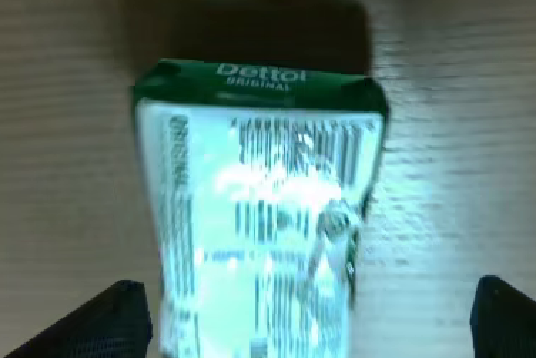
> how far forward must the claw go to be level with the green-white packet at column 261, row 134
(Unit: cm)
1.5 cm
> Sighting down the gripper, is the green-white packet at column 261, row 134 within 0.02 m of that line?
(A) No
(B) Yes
A
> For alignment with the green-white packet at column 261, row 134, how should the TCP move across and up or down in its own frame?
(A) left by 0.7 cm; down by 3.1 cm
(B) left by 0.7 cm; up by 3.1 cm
B
